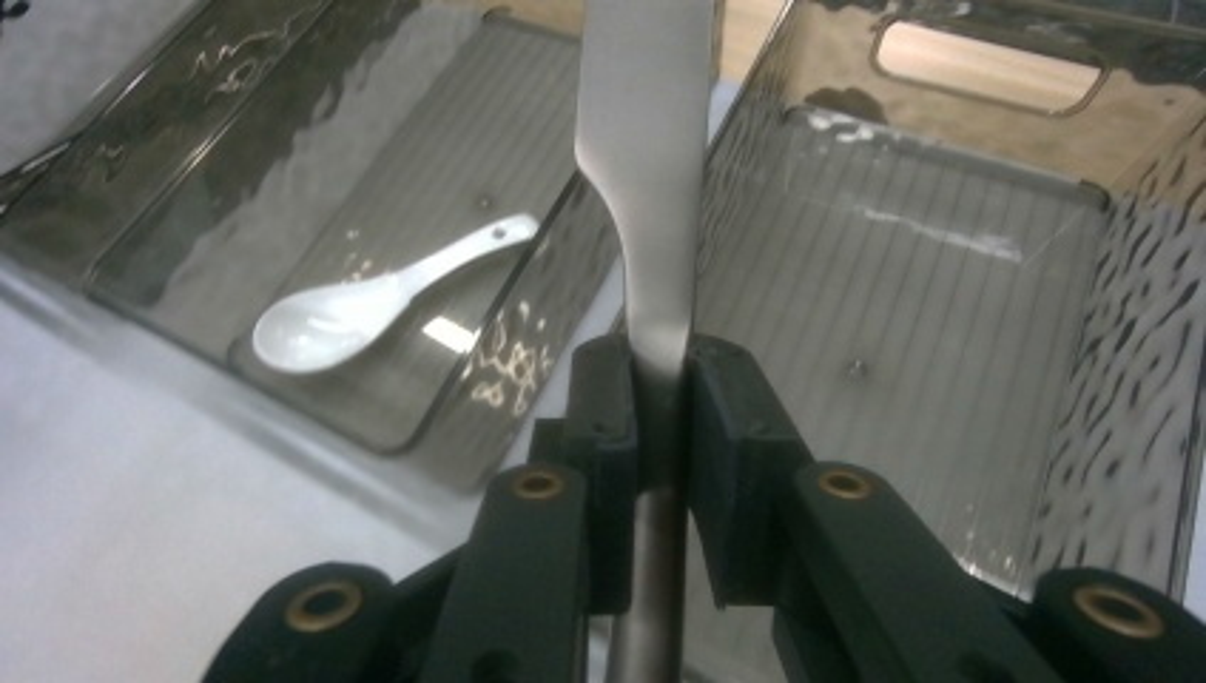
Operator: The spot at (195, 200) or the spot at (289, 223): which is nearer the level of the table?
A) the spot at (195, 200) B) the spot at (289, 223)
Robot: B
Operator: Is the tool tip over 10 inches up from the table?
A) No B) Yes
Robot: A
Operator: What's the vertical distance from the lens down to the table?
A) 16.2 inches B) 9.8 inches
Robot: B
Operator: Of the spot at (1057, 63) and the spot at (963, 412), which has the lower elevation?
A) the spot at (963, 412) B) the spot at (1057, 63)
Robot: A
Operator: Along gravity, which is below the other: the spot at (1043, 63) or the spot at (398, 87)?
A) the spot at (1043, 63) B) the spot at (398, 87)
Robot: B
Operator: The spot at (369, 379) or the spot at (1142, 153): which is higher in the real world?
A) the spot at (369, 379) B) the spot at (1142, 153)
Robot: B
